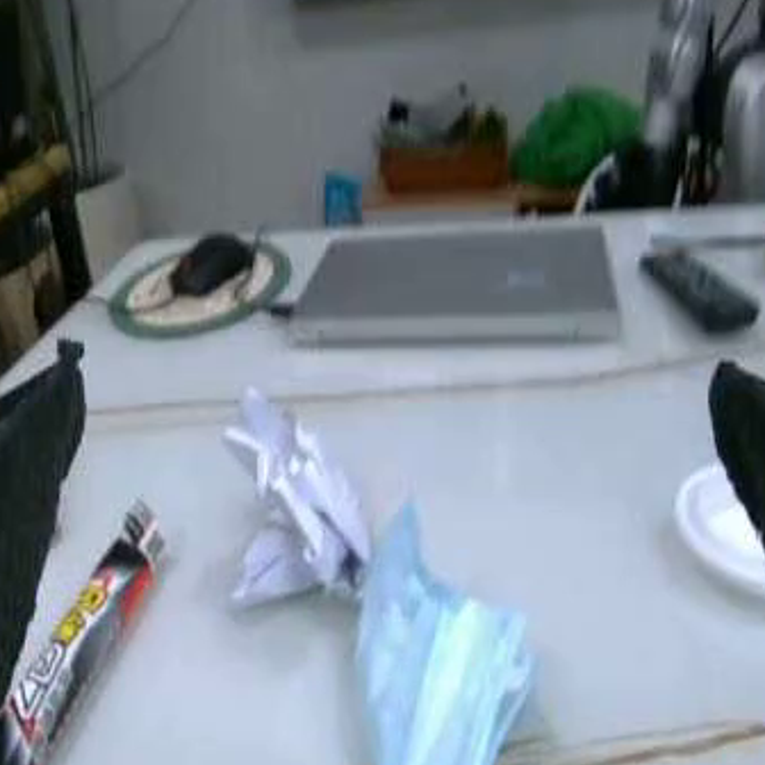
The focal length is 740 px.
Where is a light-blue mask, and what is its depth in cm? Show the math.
Location: (445, 661)
Opposite edges: (359, 674), (523, 697)
Size in pixels = sqrt((523 - 359)^2 + (697 - 674)^2) = 166 px
Physical size ≈ 8.2 cm
Distance from the camera = focal length * physical size / size in pixels = 740 * 8.2 / 166 = 36.6 cm
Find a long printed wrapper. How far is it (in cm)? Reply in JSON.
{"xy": [85, 638], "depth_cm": 44.0}
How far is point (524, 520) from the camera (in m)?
0.501
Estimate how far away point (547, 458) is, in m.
0.545
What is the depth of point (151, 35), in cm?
265.4
